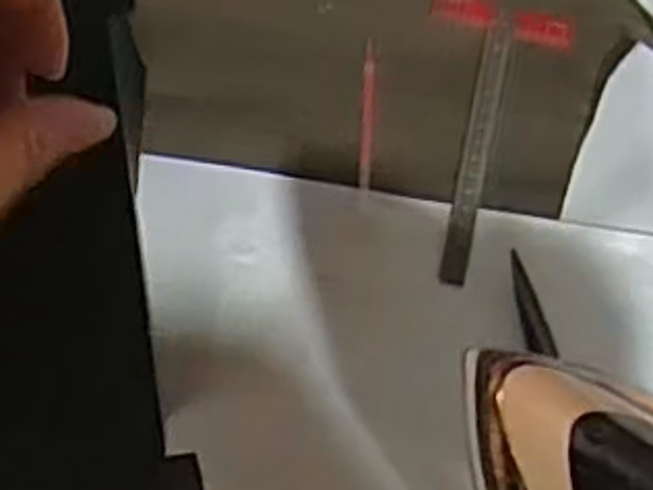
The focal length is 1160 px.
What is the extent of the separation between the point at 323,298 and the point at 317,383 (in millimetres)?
49

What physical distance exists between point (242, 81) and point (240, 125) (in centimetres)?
2.6

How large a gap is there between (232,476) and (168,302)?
102mm

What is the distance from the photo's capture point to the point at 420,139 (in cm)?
68.1

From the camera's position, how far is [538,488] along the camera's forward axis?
39.3cm

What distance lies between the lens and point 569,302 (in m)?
0.678

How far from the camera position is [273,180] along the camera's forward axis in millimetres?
651

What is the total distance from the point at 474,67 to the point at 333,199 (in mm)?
117

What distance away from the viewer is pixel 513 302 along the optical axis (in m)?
0.675

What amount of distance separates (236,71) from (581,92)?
0.667 feet

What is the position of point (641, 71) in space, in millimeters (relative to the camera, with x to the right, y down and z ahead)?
(185, -102, 693)

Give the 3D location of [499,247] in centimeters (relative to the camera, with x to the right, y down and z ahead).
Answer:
(9.9, 0.1, 67.8)

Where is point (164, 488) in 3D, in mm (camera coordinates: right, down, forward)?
(-44, 66, 316)

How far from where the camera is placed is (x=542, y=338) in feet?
2.199

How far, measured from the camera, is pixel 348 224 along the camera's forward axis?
0.668 metres

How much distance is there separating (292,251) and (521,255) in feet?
0.439

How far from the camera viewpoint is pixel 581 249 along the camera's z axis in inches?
27.01

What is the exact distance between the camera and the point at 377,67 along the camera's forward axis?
681mm
